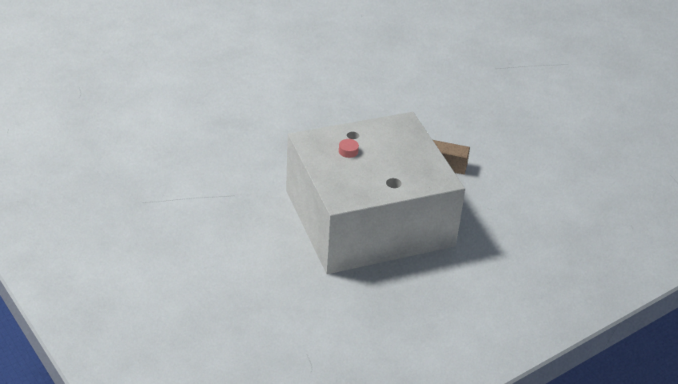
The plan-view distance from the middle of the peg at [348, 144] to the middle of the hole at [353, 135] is 2.2 centimeters.
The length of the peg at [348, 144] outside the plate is 0.7 centimeters.
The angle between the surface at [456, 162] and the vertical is 0°.
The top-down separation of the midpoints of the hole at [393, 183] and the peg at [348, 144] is 5.2 centimeters.
